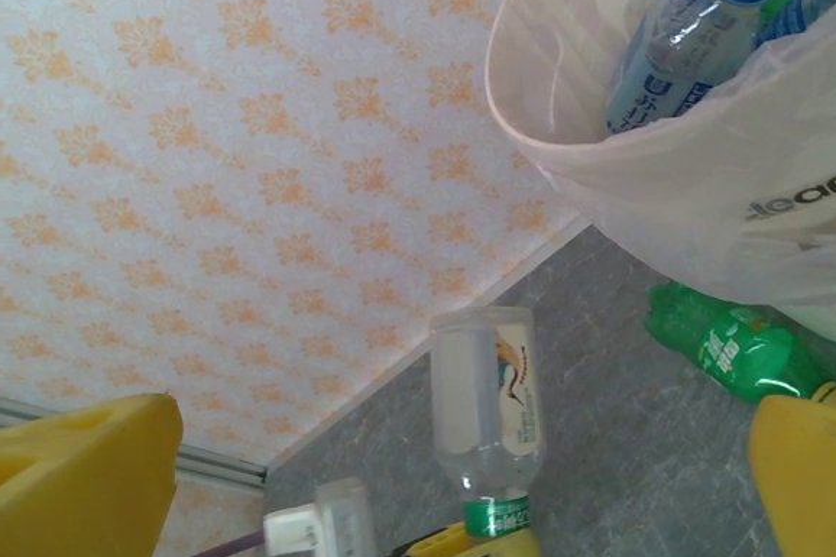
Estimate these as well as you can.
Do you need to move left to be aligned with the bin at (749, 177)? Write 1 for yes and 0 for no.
0
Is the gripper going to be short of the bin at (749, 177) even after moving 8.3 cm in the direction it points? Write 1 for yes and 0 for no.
1
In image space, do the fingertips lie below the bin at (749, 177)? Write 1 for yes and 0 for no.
1
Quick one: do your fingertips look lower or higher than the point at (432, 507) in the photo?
higher
